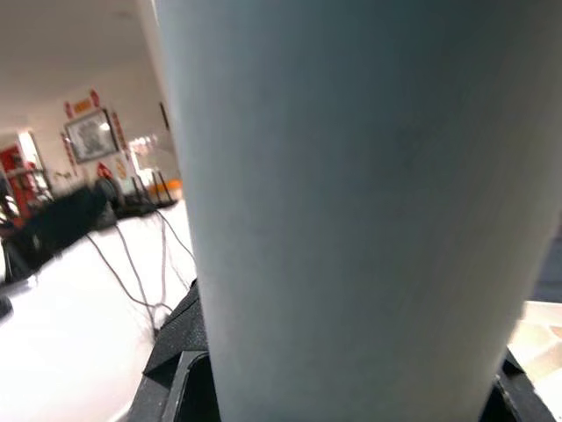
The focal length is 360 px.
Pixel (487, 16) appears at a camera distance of 0.042 m.
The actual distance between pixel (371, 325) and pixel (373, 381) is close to 0.017 m.
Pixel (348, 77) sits 0.042 m from the camera.
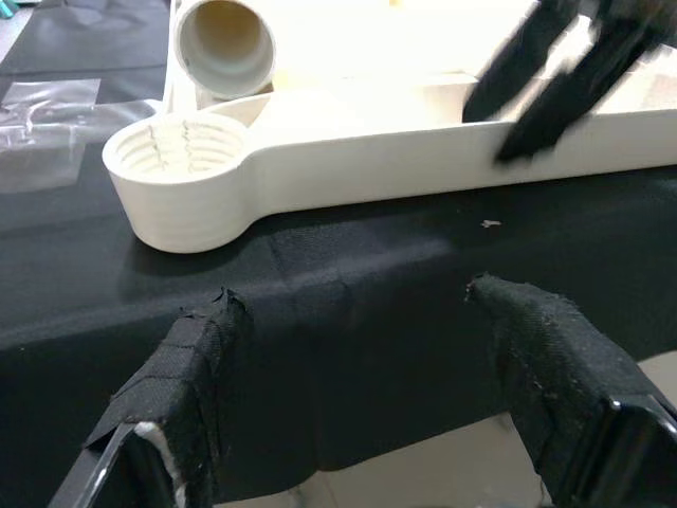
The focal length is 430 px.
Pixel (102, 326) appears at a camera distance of 0.173 m.
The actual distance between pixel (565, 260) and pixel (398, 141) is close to 0.112 m.
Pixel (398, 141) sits 0.204 m from the camera.
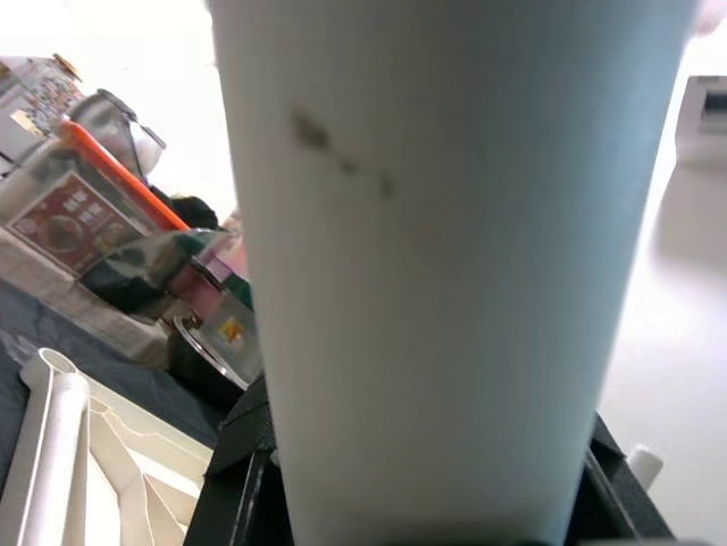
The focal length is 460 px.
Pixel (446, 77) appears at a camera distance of 0.041 m.
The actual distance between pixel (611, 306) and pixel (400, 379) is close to 0.026 m.
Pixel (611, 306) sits 0.054 m from the camera.
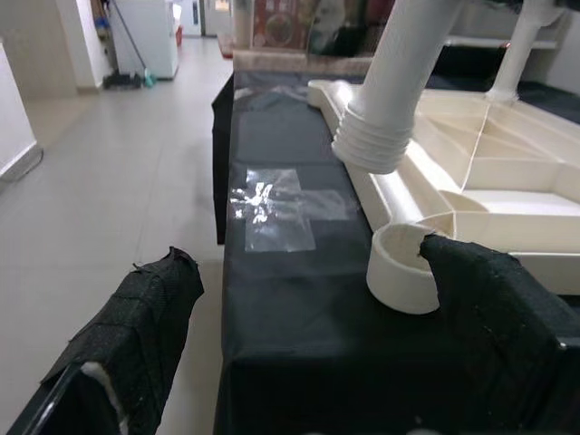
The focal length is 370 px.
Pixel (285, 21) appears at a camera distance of 1.171 m.
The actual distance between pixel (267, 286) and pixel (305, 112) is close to 0.423 m.
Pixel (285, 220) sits 0.313 m from the camera.
